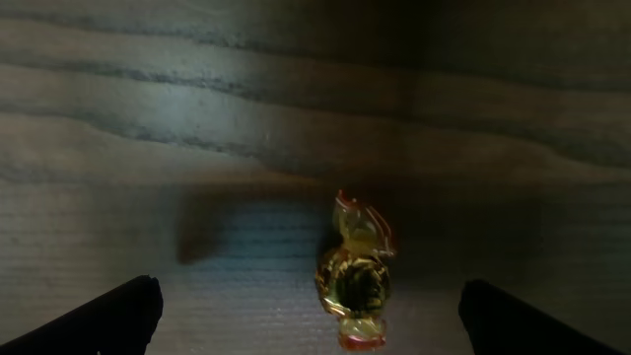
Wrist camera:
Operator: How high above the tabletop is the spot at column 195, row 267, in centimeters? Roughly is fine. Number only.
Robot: 0
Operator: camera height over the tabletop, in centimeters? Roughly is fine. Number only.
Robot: 9
